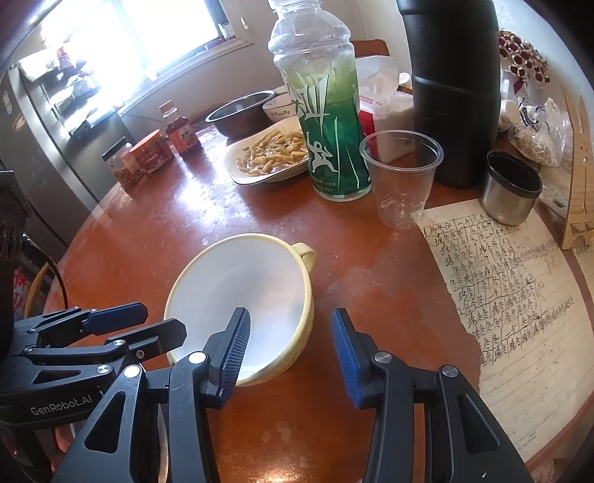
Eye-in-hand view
Operator: which is deeper the green bottle @ (327,123) or the plastic cup @ (401,178)
Answer in JSON.
Robot: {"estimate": "green bottle"}
Operator: From this vantage point, how far off is the black thermos @ (453,89) (cm)? Answer in JSON.
Robot: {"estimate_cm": 12.2}
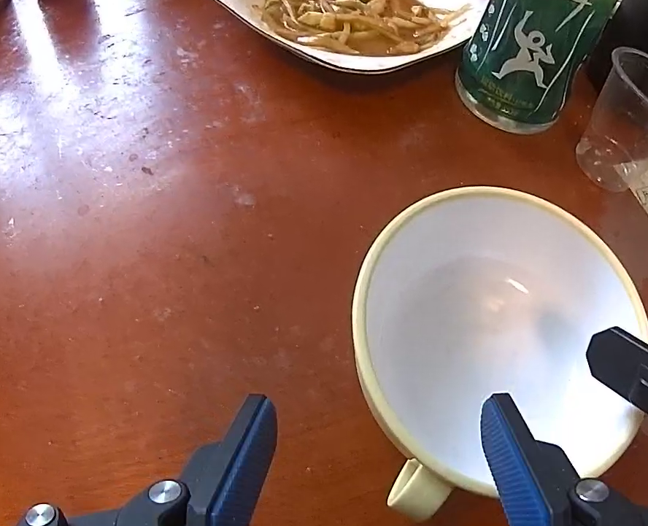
Operator: which is deeper the pale yellow bowl @ (482,318) or the spot at (399,143)
Answer in JSON.
Robot: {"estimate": "spot at (399,143)"}
Operator: From this vantage point, how far off is the spot at (633,267) (cm)? Answer in JSON.
Robot: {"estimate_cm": 20.5}
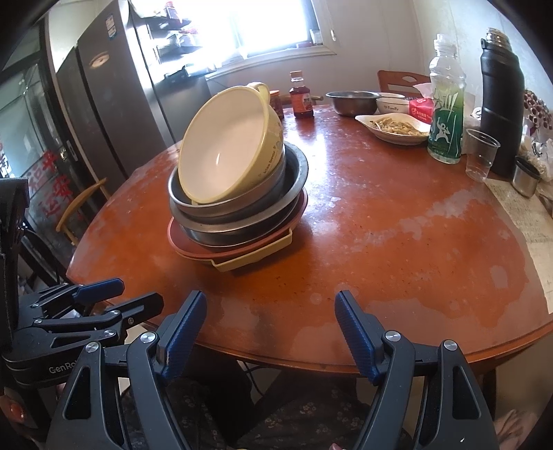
Operator: which is deeper the yellow tray @ (255,258) or the fridge @ (113,103)
Answer in JSON.
Robot: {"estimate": "fridge"}
Operator: From this vantage point, how far off is the reddish plate @ (186,242) (cm)? Answer in JSON.
Robot: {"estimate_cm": 20.0}
